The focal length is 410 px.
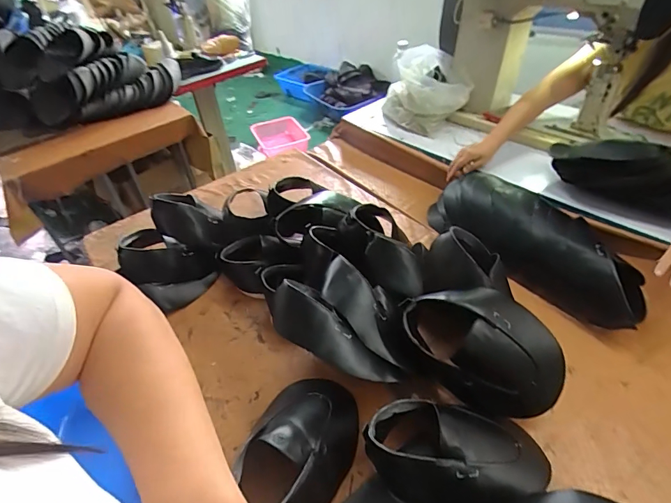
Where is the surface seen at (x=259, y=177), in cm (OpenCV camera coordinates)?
(-23.0, -22.3, 122.6)

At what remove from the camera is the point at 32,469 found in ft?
0.66

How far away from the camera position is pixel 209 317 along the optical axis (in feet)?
2.72

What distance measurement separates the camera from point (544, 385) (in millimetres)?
600

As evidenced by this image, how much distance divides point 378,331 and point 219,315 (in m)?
0.35

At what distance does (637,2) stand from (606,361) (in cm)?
76.9

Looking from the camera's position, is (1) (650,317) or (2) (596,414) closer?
(2) (596,414)

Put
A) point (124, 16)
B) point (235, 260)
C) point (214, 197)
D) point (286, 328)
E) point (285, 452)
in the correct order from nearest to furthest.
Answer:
point (285, 452) → point (286, 328) → point (235, 260) → point (214, 197) → point (124, 16)

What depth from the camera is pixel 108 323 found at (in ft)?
1.05

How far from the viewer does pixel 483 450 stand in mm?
542

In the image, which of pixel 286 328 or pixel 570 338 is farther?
pixel 570 338

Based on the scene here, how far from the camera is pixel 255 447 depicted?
1.828ft

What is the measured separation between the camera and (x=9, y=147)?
1450 mm

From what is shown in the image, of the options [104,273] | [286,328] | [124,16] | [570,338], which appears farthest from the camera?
[124,16]

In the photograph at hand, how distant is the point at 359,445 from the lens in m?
0.61

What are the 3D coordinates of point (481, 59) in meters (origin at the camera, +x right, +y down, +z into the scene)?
(0.417, -0.550, 1.179)

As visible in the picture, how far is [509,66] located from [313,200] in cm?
75.0

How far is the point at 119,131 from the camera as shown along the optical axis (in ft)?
4.84

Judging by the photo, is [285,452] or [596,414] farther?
[596,414]

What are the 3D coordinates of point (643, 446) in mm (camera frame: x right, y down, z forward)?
(439, 279, 590)

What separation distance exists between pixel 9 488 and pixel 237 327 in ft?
2.02

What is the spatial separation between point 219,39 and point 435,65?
120.3 cm

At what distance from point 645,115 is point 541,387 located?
0.93 m
